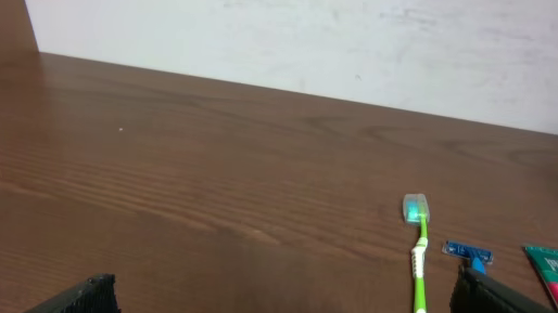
whats the distance gripper tips -> the green toothbrush
=> 296 mm
What is the depth gap between the gripper fingertips and the toothpaste tube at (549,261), along the approach direction only?
=> 175 mm
Must the end effector translate rightward to align with the toothpaste tube?
=> Yes
